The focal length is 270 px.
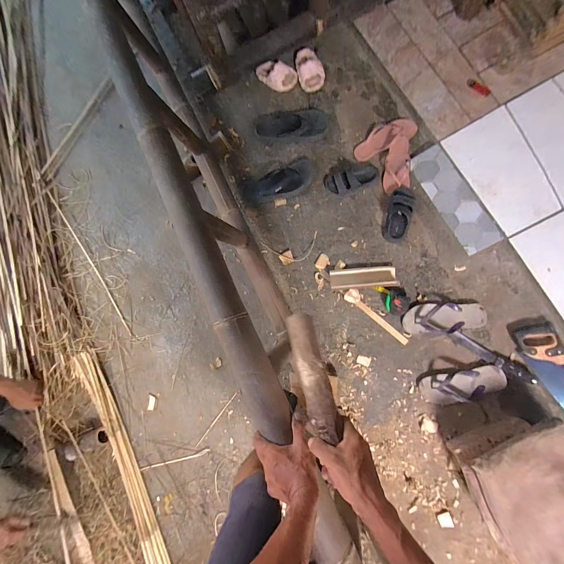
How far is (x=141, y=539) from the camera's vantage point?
1.03 m

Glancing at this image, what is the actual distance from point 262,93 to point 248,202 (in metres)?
0.45

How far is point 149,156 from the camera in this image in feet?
2.06

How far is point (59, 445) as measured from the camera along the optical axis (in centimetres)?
110.0

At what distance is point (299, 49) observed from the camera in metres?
1.08

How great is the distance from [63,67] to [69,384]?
1.42 meters

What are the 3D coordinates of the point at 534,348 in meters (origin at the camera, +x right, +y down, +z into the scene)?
(0.786, 0.206, 0.854)

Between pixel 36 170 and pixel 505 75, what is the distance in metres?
1.87

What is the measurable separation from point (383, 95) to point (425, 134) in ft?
0.73

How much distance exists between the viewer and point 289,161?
1.08m

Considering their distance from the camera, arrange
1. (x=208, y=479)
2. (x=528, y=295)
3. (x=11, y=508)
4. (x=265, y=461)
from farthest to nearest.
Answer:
(x=11, y=508)
(x=208, y=479)
(x=528, y=295)
(x=265, y=461)

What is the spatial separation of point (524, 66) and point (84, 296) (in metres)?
1.83

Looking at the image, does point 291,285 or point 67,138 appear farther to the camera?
point 67,138

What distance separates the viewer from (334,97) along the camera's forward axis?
106.7 centimetres

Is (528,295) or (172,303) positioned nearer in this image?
(528,295)

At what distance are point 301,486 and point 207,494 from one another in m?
0.81

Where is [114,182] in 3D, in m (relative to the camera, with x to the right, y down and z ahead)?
(-0.743, -0.443, 1.214)

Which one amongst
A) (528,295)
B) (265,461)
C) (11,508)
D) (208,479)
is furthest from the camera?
(11,508)

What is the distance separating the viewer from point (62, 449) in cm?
109.4

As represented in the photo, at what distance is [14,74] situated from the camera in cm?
127.7

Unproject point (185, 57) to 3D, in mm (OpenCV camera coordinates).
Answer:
(-428, -998, 1220)

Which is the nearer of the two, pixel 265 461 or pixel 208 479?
pixel 265 461

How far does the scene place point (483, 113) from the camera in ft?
3.02
